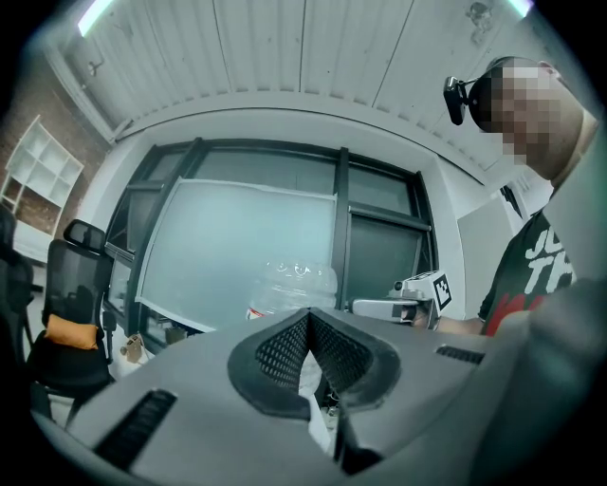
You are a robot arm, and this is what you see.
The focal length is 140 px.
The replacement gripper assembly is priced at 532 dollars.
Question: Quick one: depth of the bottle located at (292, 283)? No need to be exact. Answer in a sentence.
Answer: The z-distance from the camera to the bottle located at (292, 283) is 14 in.

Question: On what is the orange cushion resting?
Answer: The orange cushion is resting on the seat of a black office chair.

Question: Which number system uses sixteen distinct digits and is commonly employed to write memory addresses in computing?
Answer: Hexadecimal

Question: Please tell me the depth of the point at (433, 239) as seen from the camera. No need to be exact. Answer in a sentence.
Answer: The image puts the point at (433, 239) at a depth of 42 in.

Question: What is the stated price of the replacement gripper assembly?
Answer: The replacement gripper assembly is priced at 532 dollars.

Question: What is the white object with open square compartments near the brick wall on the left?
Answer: It is a white shelving unit.

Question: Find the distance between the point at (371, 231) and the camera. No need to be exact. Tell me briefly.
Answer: The point at (371, 231) sits 47 in from the camera.

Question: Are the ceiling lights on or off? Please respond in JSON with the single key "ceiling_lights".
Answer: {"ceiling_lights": "on"}

